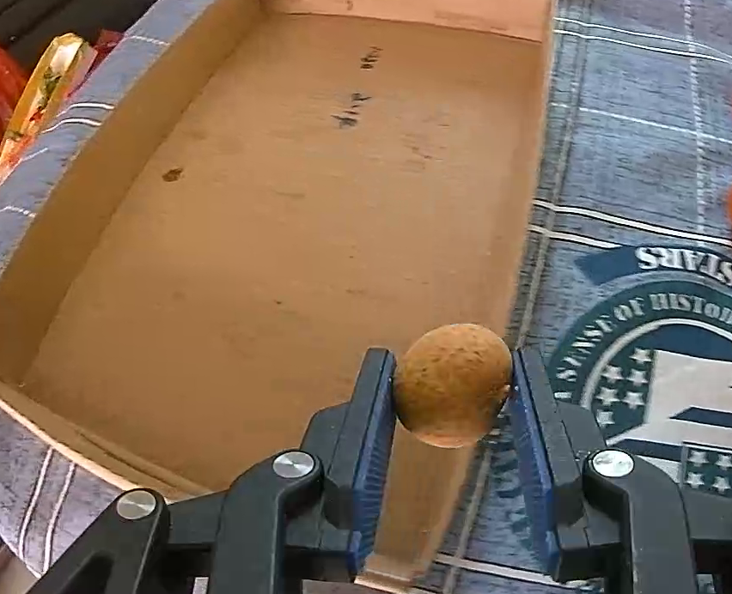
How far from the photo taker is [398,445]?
0.18m

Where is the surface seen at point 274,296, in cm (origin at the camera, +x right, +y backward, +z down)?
(-3.8, -21.9, 0.0)

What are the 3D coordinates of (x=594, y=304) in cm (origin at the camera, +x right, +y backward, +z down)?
(9.0, -19.8, 0.4)

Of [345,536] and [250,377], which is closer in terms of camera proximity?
[345,536]

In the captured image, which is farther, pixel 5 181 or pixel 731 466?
pixel 5 181

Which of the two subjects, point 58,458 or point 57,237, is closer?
point 58,458

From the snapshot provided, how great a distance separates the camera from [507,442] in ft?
0.60

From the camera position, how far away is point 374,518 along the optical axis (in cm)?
8.6

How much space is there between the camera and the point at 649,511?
0.212 ft

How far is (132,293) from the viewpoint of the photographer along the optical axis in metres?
0.23

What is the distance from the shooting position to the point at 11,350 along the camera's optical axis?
8.13 inches

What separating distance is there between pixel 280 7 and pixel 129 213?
0.18m

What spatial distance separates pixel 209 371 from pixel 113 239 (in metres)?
0.10

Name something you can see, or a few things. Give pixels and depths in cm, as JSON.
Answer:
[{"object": "empty cardboard tray", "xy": [271, 197], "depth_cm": 24.4}, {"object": "round brown fruit", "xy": [454, 384], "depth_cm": 10.9}]

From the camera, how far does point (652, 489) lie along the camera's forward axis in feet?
0.23

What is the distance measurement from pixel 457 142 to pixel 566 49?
0.11 meters

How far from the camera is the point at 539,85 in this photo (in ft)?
0.74

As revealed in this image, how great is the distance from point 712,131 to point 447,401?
0.23 meters
